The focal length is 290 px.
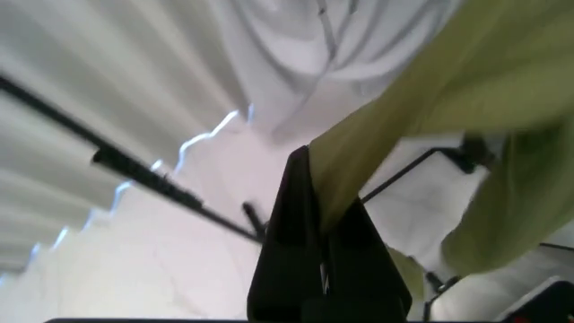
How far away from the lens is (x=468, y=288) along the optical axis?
2.182ft

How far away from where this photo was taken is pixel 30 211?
3.979 feet

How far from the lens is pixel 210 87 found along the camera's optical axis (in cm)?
124.8

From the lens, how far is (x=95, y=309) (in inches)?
46.89

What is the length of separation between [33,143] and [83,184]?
11.00 inches

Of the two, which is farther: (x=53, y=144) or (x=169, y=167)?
(x=169, y=167)

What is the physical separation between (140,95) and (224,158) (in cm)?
43.4

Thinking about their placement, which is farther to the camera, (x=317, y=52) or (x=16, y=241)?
(x=16, y=241)

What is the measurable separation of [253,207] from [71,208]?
0.866 m

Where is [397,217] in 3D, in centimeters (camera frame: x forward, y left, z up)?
(100.3, -38.6, -18.6)

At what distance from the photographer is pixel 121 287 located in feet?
3.942

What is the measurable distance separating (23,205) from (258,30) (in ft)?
4.164

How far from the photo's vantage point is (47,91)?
0.918 metres

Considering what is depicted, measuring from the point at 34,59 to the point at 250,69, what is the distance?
698 mm

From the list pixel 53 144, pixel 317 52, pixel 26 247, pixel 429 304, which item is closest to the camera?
pixel 317 52

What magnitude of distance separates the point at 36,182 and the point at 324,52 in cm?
124.1

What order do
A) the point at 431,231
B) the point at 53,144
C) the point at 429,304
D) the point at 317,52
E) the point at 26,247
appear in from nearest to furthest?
the point at 317,52 → the point at 429,304 → the point at 431,231 → the point at 53,144 → the point at 26,247

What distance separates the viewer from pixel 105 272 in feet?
4.144

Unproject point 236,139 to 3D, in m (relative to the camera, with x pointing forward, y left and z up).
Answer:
(1.382, 0.232, 0.113)

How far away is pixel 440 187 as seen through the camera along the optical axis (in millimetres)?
1003

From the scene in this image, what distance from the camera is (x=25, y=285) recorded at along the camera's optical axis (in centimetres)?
136.5

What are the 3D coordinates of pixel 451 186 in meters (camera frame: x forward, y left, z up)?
(0.995, -0.568, -0.078)
